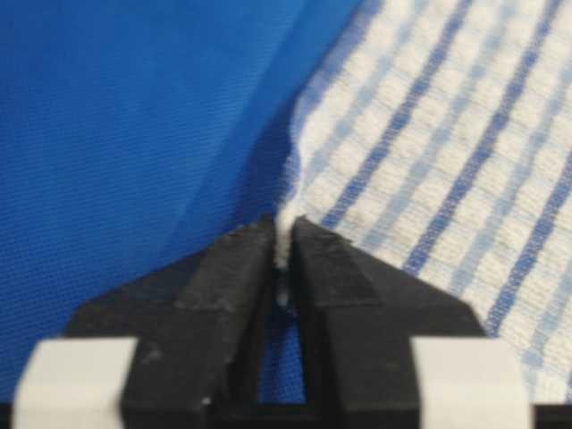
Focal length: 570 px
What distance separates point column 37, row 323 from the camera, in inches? About 5.5 inches
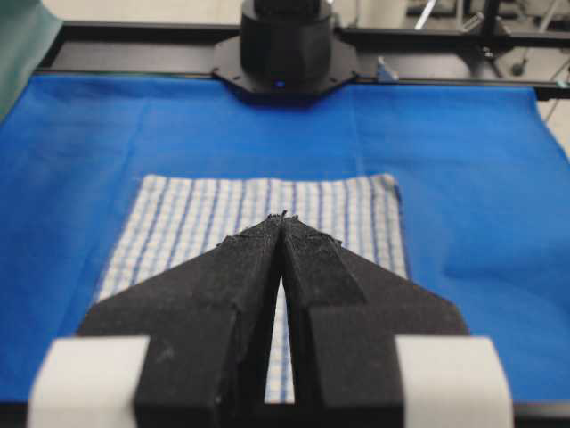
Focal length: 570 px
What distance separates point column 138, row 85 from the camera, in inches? About 24.5 inches
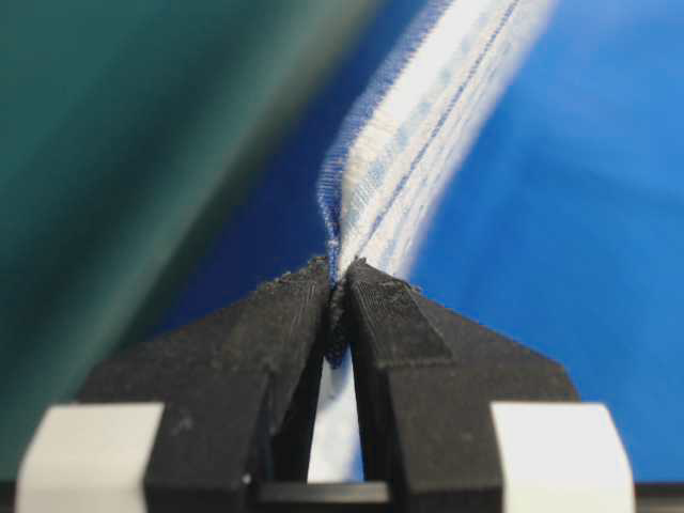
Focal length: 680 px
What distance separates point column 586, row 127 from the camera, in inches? About 16.3 inches
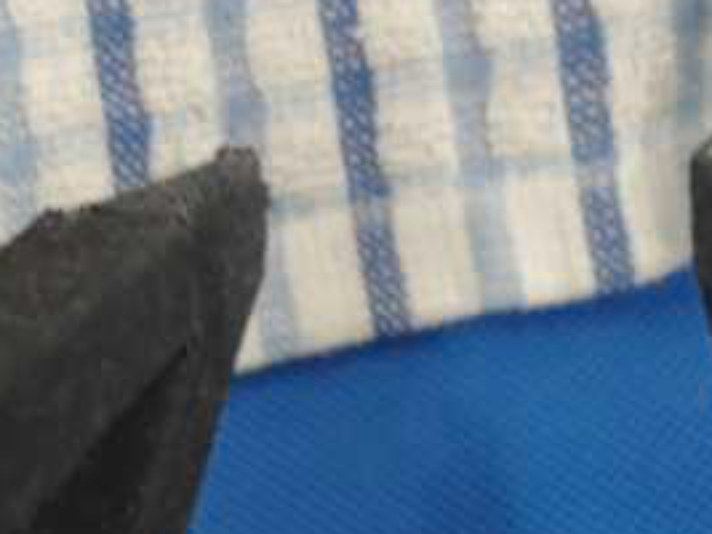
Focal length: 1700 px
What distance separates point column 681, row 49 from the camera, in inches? About 7.6 inches
